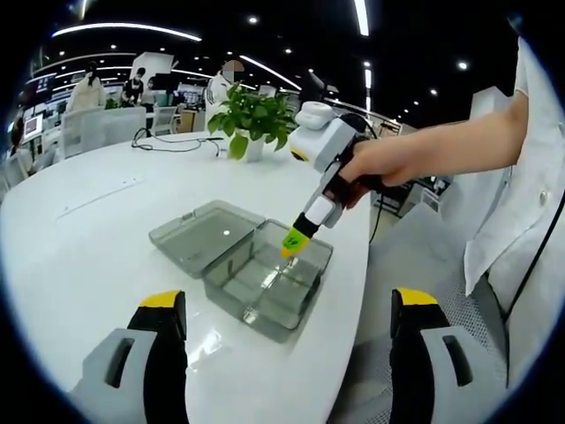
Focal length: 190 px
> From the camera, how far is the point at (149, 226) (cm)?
26.2
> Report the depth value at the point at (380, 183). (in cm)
21.6
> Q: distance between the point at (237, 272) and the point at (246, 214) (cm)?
11.2
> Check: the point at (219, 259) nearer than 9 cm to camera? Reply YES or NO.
NO
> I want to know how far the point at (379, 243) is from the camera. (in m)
0.362
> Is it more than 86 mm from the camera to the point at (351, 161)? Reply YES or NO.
YES
